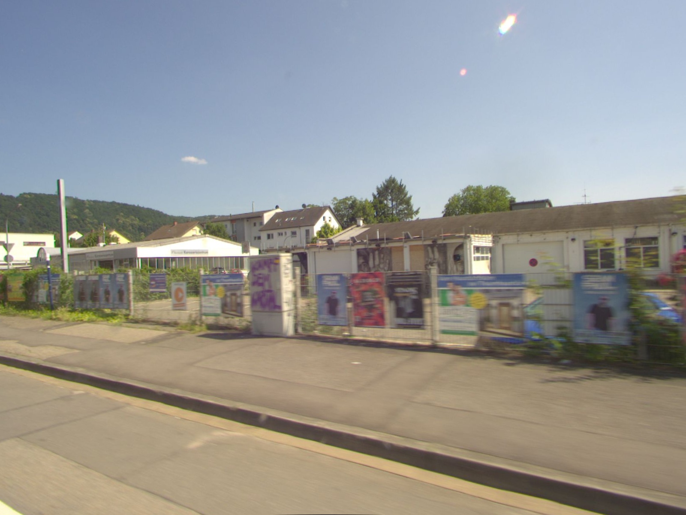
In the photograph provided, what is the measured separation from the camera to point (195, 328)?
324 inches

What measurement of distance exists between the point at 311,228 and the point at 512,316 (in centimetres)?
7383

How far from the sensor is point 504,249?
31543mm

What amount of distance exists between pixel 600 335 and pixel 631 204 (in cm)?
3411

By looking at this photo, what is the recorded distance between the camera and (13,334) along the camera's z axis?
28.8ft

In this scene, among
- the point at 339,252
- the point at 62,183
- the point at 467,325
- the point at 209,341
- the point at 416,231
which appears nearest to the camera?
the point at 467,325

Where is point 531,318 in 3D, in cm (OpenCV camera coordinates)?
(271, 84, 614)

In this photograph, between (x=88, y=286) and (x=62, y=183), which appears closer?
(x=88, y=286)

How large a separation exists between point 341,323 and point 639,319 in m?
4.08

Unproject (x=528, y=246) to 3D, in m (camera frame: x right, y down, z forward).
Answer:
(13.29, -0.69, 30.74)

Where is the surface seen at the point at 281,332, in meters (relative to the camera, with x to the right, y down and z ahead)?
(-1.08, 1.26, 7.31)

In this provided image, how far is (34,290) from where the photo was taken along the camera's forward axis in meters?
12.4

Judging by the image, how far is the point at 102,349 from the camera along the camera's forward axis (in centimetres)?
695

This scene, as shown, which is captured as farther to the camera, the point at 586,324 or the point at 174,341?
the point at 174,341

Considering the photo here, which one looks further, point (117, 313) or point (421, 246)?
point (421, 246)

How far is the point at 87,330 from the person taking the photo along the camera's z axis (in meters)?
8.78

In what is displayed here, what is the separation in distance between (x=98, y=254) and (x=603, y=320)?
5662cm

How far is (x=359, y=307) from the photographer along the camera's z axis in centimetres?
696

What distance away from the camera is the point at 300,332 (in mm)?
7557

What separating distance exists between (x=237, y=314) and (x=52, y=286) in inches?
275

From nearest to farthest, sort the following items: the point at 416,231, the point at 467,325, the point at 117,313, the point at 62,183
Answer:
the point at 467,325 < the point at 117,313 < the point at 62,183 < the point at 416,231

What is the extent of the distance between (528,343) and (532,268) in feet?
88.3

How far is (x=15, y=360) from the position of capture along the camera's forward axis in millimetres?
6541
